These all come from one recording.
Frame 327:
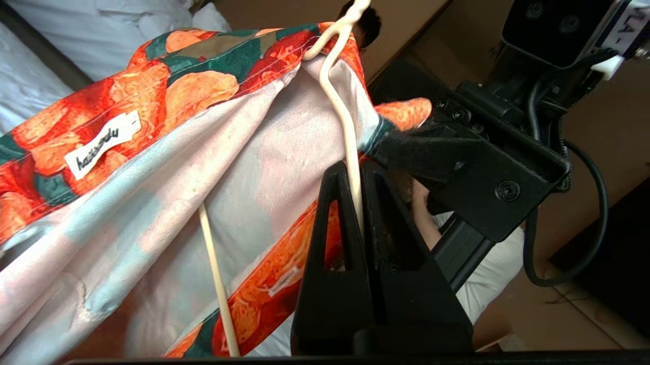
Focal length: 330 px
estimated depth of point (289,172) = 153mm.
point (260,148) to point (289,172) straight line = 20mm.
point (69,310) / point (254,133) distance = 118mm.
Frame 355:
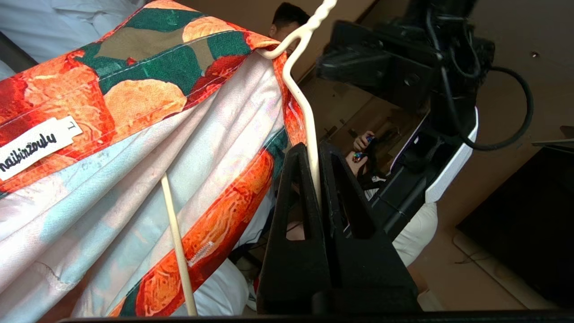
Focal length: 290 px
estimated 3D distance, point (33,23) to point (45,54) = 127mm.
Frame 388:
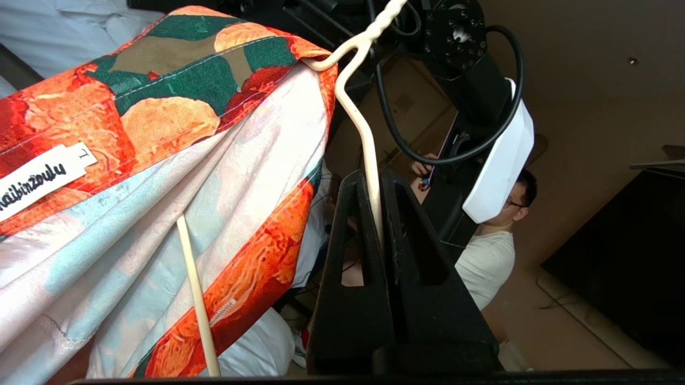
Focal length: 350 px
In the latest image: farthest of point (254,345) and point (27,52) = Point (27,52).
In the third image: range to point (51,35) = 1274mm.
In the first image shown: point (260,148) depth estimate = 160mm.
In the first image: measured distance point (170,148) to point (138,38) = 1502mm.
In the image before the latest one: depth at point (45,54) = 1309mm.
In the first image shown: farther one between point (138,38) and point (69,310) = Point (138,38).
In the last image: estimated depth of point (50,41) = 1281mm.
